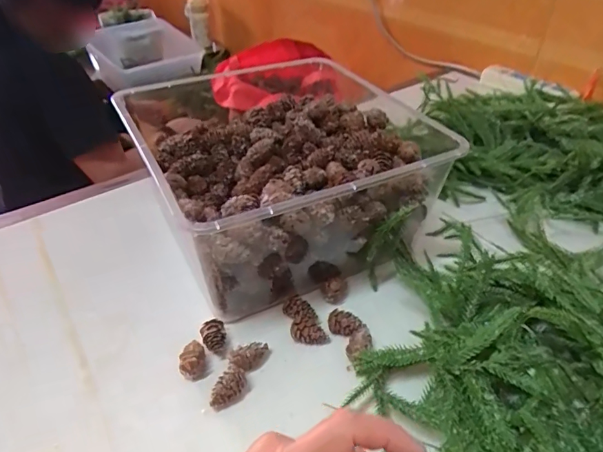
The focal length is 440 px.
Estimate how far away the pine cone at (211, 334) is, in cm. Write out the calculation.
Edge pixels: (215, 318), (215, 354)
Physical size ≈ 3.4 cm
Size in the image = 354 - 318 = 36 px
Depth = focal length * physical size / size in the image = 440 * 3.4 / 36 = 41.6 cm
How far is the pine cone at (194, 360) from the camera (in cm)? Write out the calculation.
Edge pixels: (193, 339), (193, 380)
Physical size ≈ 3.7 cm
Size in the image = 380 - 339 = 41 px
Depth = focal length * physical size / size in the image = 440 * 3.7 / 41 = 39.7 cm
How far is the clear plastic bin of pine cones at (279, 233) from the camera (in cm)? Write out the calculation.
Edge pixels: (187, 265), (465, 140)
Physical size ≈ 34.3 cm
Size in the image = sqrt((465 - 187)^2 + (265 - 140)^2) = 305 px
Depth = focal length * physical size / size in the image = 440 * 34.3 / 305 = 49.5 cm
